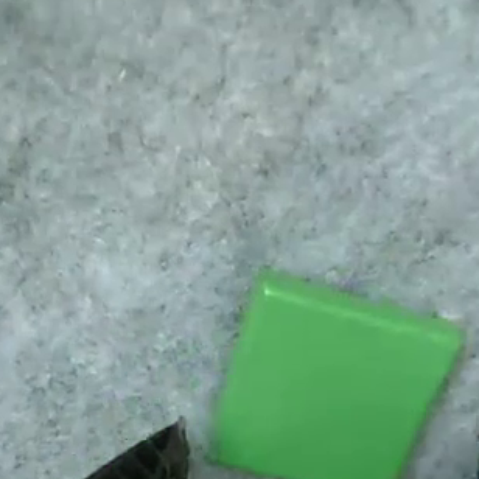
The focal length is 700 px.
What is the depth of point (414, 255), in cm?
11.8
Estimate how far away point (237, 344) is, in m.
0.12
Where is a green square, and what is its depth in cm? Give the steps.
Pixel: (336, 378)
Edges: (232, 363), (426, 416)
Size in pixels = √((426 - 232)² + (416 - 363)²) = 201 px
Real size ≈ 3.4 cm
Depth = focal length × real size / size in pixels = 700 × 3.4 / 201 = 11.8 cm
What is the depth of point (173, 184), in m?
0.11
